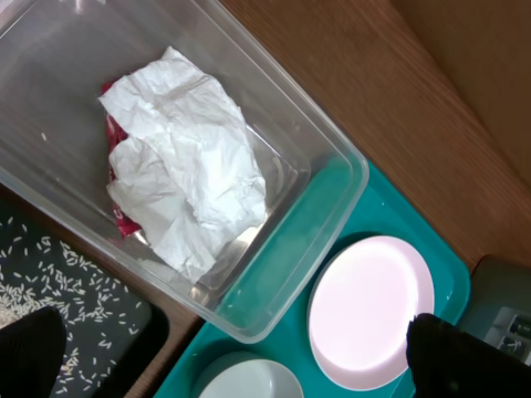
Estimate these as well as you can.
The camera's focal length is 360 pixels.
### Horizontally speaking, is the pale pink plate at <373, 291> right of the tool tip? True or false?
true

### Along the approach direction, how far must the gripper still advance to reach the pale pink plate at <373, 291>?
11.0 inches

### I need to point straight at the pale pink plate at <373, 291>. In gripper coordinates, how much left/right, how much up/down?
right 6.6 inches, then down 8.8 inches

